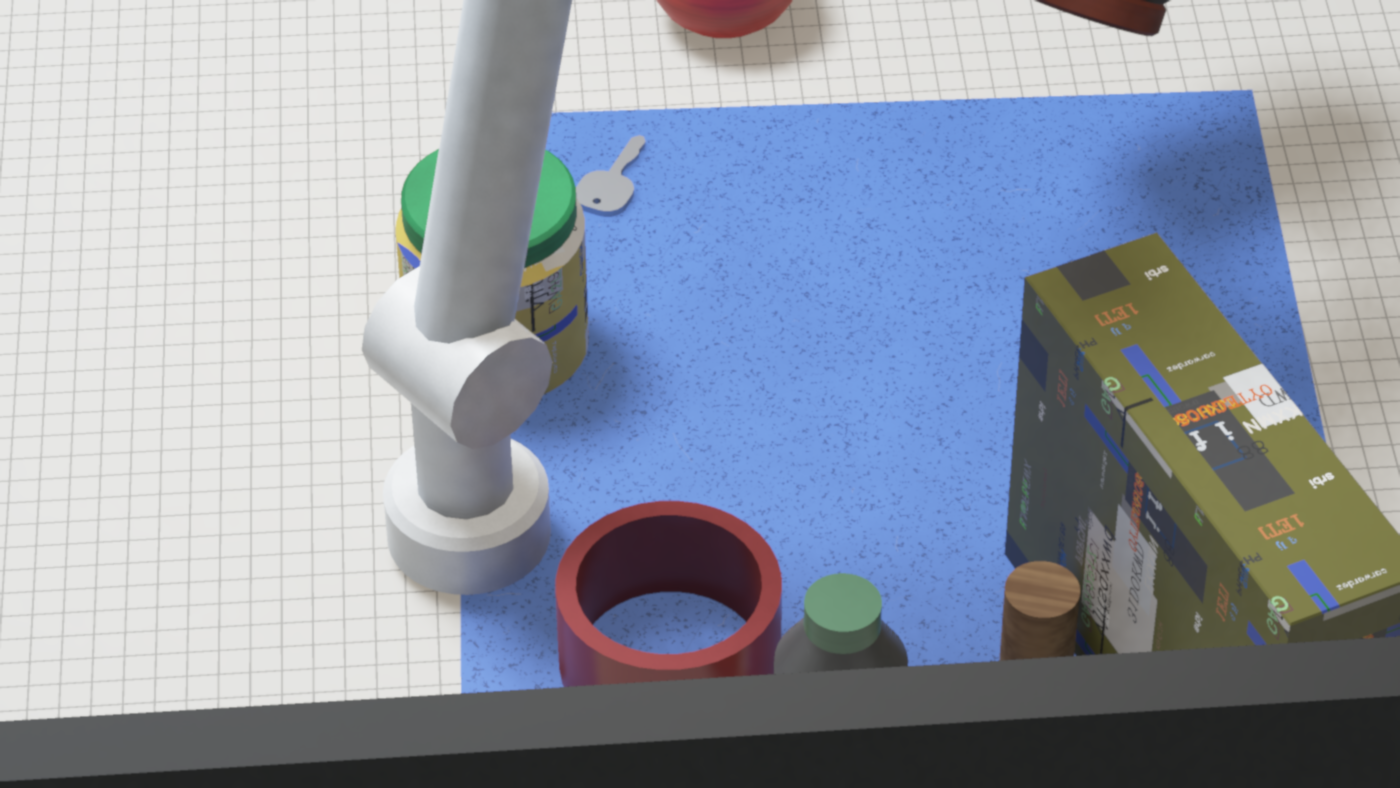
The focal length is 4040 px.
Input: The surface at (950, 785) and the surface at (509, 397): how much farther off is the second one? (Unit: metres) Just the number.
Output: 0.58
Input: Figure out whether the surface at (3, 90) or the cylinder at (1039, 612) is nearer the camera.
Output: cylinder at (1039, 612)
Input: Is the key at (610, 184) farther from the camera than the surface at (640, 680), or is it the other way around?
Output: key at (610, 184)
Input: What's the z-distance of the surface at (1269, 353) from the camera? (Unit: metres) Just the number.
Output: 1.80
